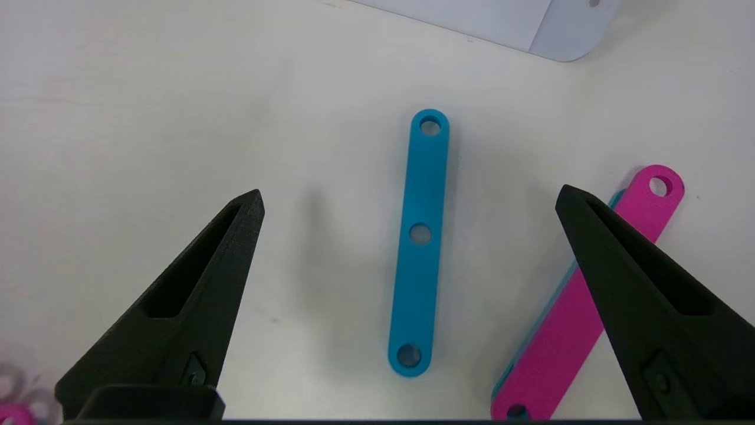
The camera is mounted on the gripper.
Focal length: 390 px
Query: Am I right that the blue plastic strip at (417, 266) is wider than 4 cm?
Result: no
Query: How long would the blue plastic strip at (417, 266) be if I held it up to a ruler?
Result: 11.8 cm
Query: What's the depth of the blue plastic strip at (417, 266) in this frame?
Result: 16.5 cm
